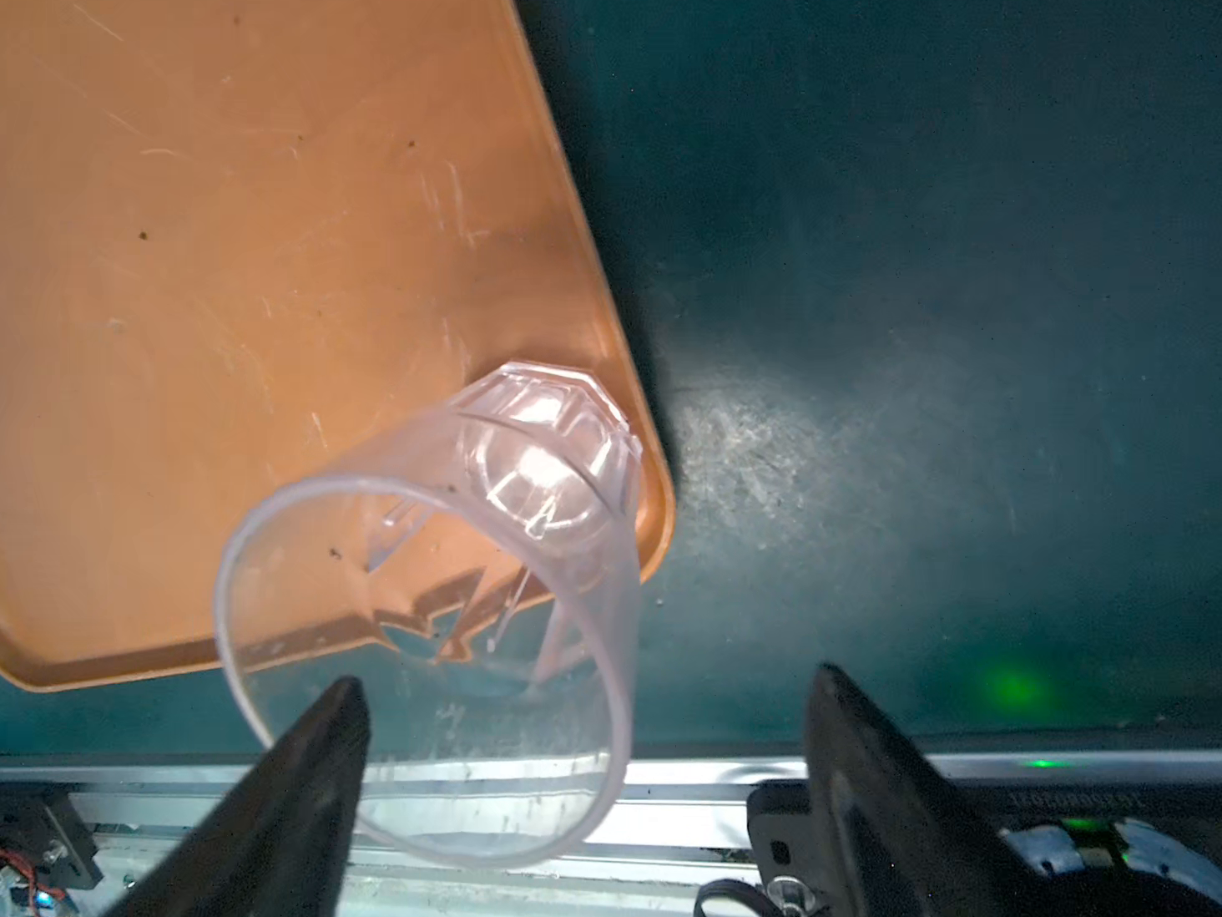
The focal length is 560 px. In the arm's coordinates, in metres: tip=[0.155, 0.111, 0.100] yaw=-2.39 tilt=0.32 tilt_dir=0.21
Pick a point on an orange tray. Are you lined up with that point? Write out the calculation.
Orange tray: at (174, 210)
Spot straight below the gripper: (640, 482)
Error right in the picture ≈ -0.168 m
Error up in the picture ≈ 0.071 m
Picture right, in the arm's axes = (cos(yaw), sin(yaw)) = (cos(-2.39), sin(-2.39)) = (-0.731, -0.683)
Picture up, in the arm's axes = (-sin(yaw), cos(yaw)) = (0.683, -0.731)
Move = error right × picture right + error up × picture up = -0.168 × (-0.731, -0.683) + 0.071 × (0.683, -0.731) = (0.171, 0.063) m
Goal = tip + move = (0.155, 0.111) + (0.171, 0.063) = (0.326, 0.174) m
Distance to move = √(0.171² + 0.063²) = 0.182 m
Lined up (within 0.02 m)? 0.182 ≥ 0.02, so no
